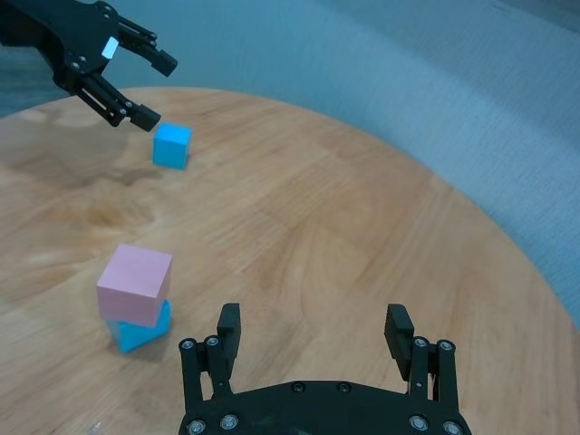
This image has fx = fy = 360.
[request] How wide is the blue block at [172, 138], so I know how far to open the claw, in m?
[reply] 0.032 meters
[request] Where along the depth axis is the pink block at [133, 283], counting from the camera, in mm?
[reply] 183 millimeters
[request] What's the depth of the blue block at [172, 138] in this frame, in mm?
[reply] 338 millimeters
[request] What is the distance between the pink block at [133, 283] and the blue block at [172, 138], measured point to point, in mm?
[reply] 192 millimeters
